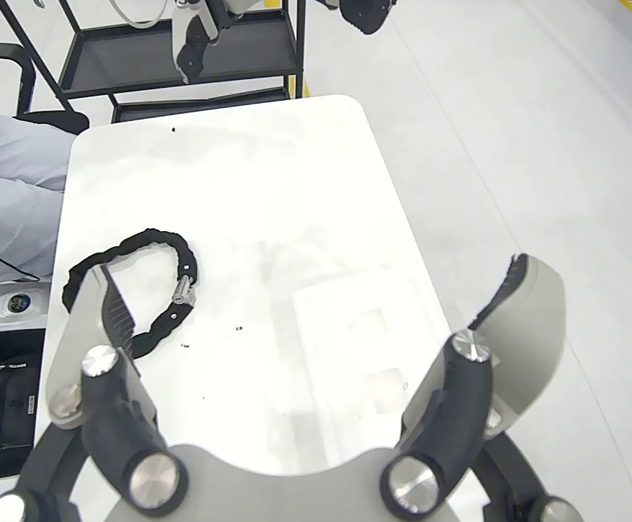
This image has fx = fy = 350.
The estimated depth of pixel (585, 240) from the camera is 1278 millimetres.
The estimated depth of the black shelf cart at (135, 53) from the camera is 1044 millimetres.
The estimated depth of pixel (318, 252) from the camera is 565 millimetres.
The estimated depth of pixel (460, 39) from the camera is 1726 millimetres.
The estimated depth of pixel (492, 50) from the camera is 1706 millimetres.
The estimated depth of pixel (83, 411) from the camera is 73 millimetres.
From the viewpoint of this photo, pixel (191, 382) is 474 millimetres away.
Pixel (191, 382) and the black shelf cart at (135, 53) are 1106 millimetres apart.
